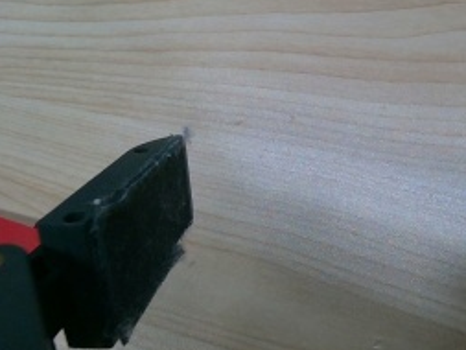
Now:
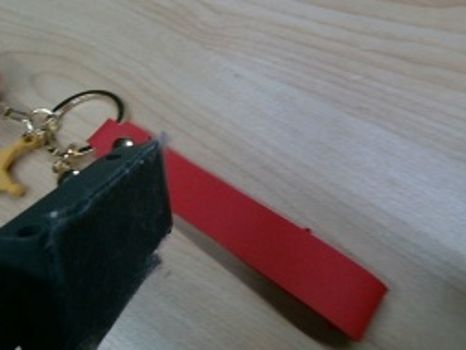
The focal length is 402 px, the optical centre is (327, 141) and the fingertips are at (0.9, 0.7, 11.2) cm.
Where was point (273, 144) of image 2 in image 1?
[16, 156]
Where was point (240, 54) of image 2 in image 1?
out of view
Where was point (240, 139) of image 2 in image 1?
out of view
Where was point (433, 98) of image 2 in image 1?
[170, 78]
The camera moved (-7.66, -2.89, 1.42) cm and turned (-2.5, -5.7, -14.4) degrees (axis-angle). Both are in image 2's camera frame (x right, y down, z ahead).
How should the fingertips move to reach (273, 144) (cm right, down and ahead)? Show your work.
Same point in image 1: (16, 156)
Lens distortion: small
Without the rotation = (16, 156) rotated by (2.5, 5.7, 14.4) degrees = (82, 70)
Shift in x = 82 - 273 = -191 px
Pixels from centre = 82 - 327 = -245 px
Depth = (focal length × move right - pixels from centre × move ahead) / shift = (402 × (-7.66) - (-245) × 1.42) / (-191) = (-3079.32 - (-347.9)) / (-191) = -2731.42 / (-191) = 14.3 cm
Right of the camera = (x - centre x) × depth / focal length = (273 - 327) × 14.3 / 402 = -1.9 cm
Down from the camera = (y - centre y) × depth / focal length = (144 - 141) × 14.3 / 402 = 0.1 cm
Offset = (right, down, depth) - fingertips = (-1.9, 0.1, 14.3) - (0.9, 0.7, 11.2) = (-2.8, -0.6, 3.1) cm
Would closing now pinch that exact spot? no
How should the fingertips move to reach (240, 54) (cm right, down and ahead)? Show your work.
Same point in image 1: out of view, so can't triangulate
Estimated depth ≈ 15.9 cm
Right of the camera = (x - centre x) × depth / focal length = (240 - 327) × 15.9 / 402 = -3.4 cm
Down from the camera = (y - centre y) × depth / focal length = (54 - 141) × 15.9 / 402 = -3.4 cm
Offset = (right, down, depth) - fingertips = (-3.4, -3.4, 15.9) - (0.9, 0.7, 11.2) = (-4.3, -4.1, 4.7) cm
Would closing now pinch that exact spot? no
